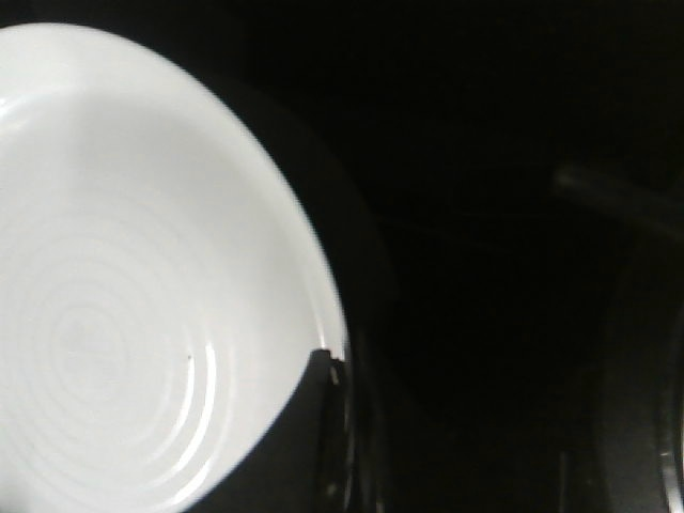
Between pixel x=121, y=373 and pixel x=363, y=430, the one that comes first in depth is pixel x=363, y=430.
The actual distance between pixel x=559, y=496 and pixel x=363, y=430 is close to 7.0 centimeters.
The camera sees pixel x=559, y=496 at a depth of 12.2 centimeters.
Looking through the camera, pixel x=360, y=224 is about 14.1 centimeters away.
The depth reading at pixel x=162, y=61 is 12.4 centimeters.
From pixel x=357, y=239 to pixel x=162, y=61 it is 6.5 centimeters.
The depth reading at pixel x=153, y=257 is 13.6 centimeters.
